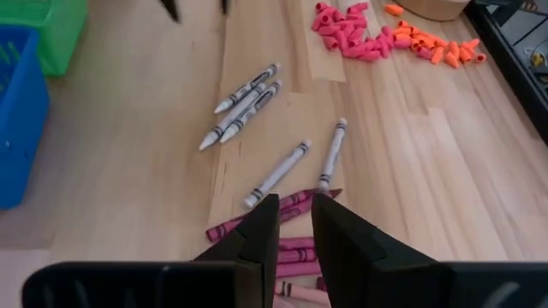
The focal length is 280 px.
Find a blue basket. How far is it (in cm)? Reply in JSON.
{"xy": [23, 90], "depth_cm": 15.9}
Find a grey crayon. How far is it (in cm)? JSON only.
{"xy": [235, 97], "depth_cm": 24.9}
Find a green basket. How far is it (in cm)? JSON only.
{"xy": [56, 16], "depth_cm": 18.6}
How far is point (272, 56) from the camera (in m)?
0.30
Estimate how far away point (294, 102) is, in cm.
27.1
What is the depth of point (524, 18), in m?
2.58
